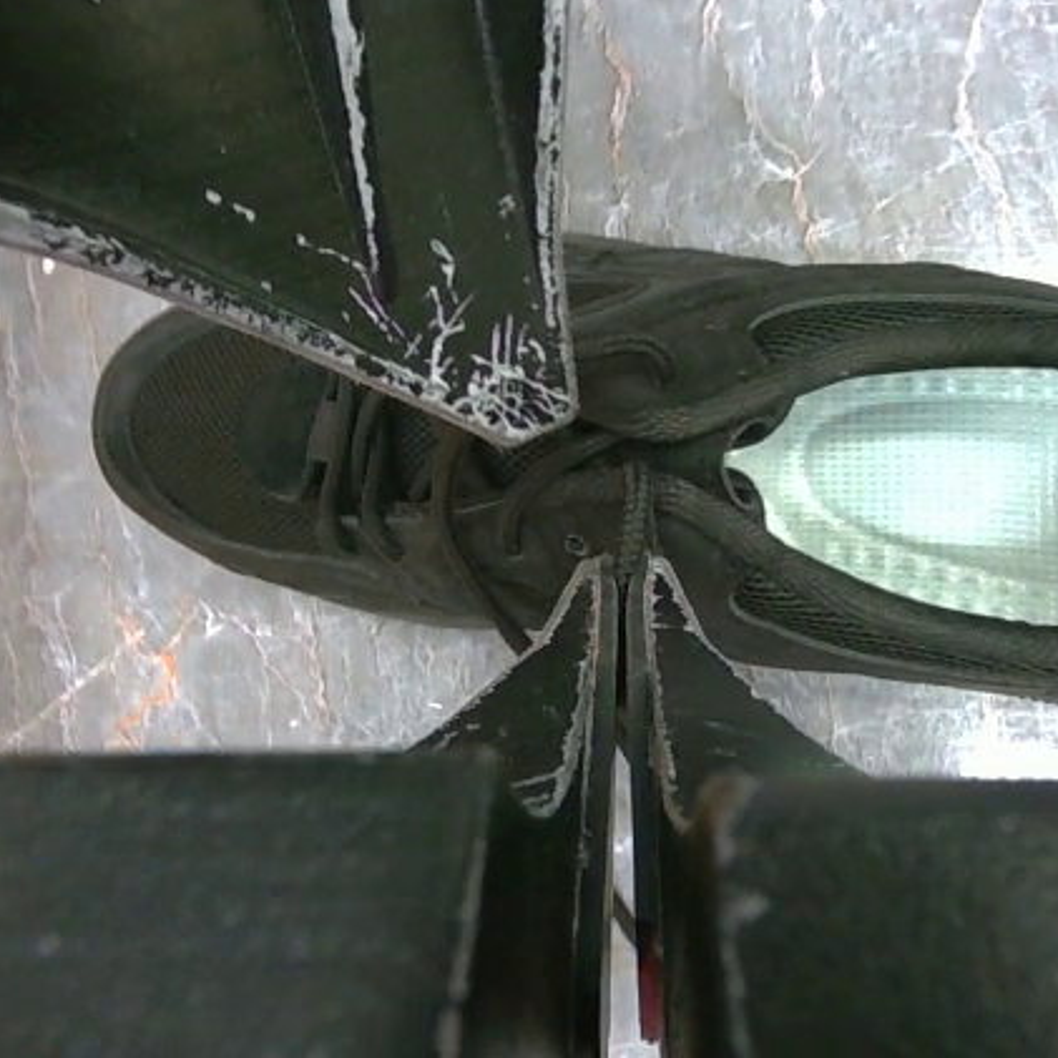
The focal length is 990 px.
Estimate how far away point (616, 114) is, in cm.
27.4
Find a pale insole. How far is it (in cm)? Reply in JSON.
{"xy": [1021, 493], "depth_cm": 19.8}
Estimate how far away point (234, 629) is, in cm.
29.0
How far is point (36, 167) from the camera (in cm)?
8.7
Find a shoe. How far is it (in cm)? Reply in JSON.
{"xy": [910, 473], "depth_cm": 20.7}
